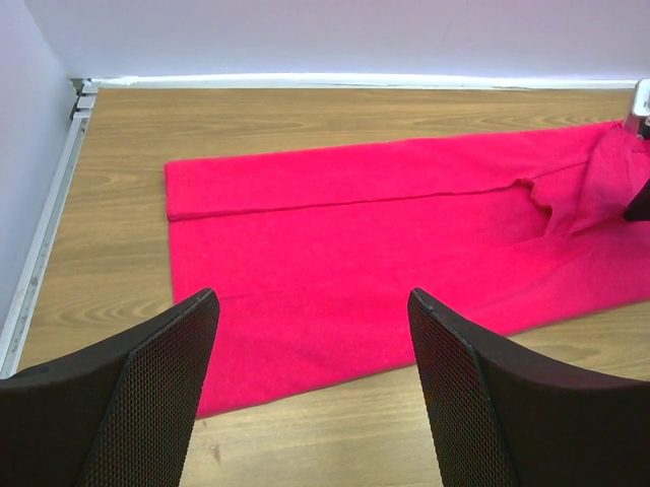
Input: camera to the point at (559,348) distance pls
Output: I'd say 15.1 inches.
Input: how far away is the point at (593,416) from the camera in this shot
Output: Looks like 1.9 inches.
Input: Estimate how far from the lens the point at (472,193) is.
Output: It's about 18.4 inches away.
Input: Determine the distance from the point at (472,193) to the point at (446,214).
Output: Close to 1.9 inches.
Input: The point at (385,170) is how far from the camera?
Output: Approximately 18.7 inches.
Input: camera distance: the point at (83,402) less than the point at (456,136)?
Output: yep
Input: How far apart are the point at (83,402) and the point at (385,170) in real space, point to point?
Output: Around 17.2 inches.
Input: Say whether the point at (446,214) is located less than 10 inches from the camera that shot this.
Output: nope
